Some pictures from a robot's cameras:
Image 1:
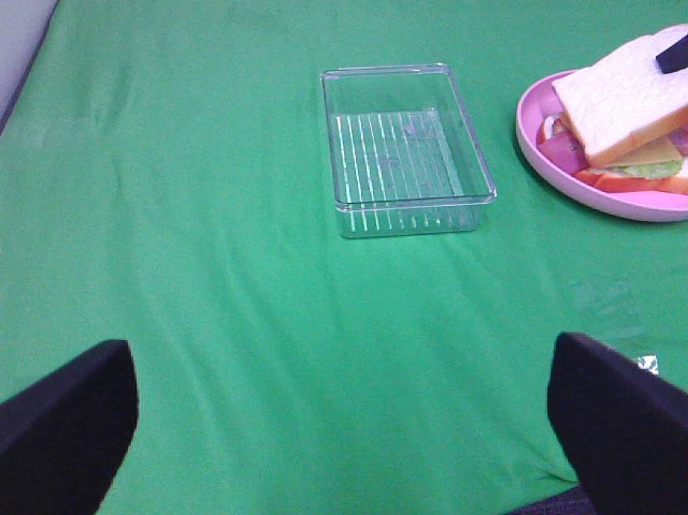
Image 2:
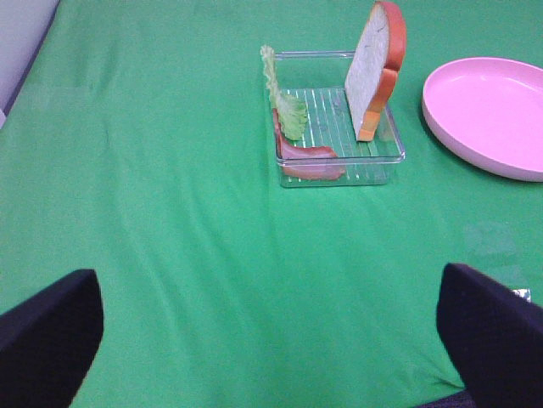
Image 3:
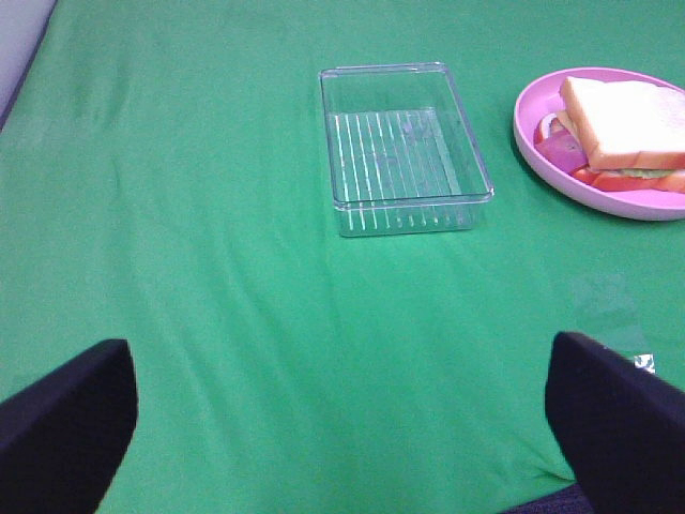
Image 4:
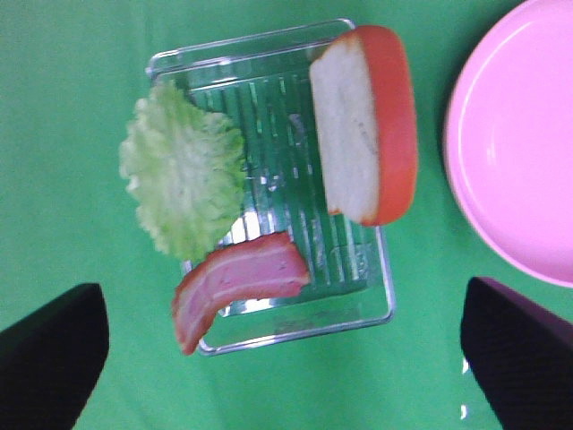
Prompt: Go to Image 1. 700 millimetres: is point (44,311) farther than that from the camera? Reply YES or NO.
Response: NO.

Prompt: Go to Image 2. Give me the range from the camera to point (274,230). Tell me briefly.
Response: 427 millimetres from the camera.

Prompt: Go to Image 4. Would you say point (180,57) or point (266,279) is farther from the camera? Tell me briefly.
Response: The farther one is point (266,279).

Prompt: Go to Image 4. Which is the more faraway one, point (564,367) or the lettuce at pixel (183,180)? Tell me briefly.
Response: The lettuce at pixel (183,180) is the farther one.

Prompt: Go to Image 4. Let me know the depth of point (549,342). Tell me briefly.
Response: Estimated at 87 millimetres.

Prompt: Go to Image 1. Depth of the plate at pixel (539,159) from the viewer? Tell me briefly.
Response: It's 490 millimetres away.

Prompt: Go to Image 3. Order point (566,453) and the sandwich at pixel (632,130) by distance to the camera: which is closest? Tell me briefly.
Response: The nearer one is point (566,453).

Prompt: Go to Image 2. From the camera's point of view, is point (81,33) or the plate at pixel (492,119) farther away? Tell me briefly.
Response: Point (81,33) is farther.

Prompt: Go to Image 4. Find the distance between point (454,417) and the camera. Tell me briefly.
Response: Point (454,417) sits about 352 millimetres away.

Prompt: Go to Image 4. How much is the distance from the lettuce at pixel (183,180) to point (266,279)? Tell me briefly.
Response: About 99 millimetres.

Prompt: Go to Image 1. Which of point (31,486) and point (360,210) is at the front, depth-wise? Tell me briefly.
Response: Point (31,486) is nearer.

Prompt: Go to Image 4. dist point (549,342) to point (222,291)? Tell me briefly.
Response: That's roughly 261 millimetres.

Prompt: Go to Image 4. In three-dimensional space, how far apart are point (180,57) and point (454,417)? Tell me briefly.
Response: Roughly 338 millimetres in a straight line.

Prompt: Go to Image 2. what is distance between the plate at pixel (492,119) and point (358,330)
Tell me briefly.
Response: That's roughly 336 millimetres.

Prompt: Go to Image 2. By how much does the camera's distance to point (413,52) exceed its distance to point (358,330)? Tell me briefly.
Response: 266 millimetres, approximately.

